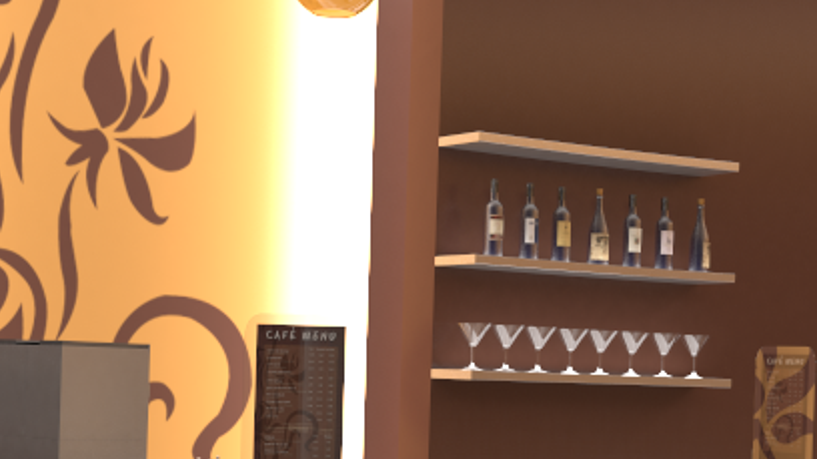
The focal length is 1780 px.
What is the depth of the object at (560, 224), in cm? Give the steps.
Opposite edges: (562, 185), (559, 261)
True span ≈ 29.2 cm
Span in the image = sqrt((562 - 559)^2 + (261 - 185)^2) = 76 px
Distance from the camera = focal length * true span / span in the image = 1780 * 29.2 / 76 = 683.9 cm
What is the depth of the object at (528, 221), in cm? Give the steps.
Opposite edges: (530, 182), (528, 259)
True span ≈ 29.1 cm
Span in the image = sqrt((530 - 528)^2 + (259 - 182)^2) = 77 px
Distance from the camera = focal length * true span / span in the image = 1780 * 29.1 / 77 = 672.7 cm
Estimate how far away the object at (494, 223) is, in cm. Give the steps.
Opposite edges: (495, 181), (489, 256)
True span ≈ 28.4 cm
Span in the image = sqrt((495 - 489)^2 + (256 - 181)^2) = 75 px
Distance from the camera = focal length * true span / span in the image = 1780 * 28.4 / 75 = 674.0 cm
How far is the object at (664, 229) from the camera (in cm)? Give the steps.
Opposite edges: (667, 197), (663, 269)
True span ≈ 29.3 cm
Span in the image = sqrt((667 - 663)^2 + (269 - 197)^2) = 72 px
Distance from the camera = focal length * true span / span in the image = 1780 * 29.3 / 72 = 724.4 cm
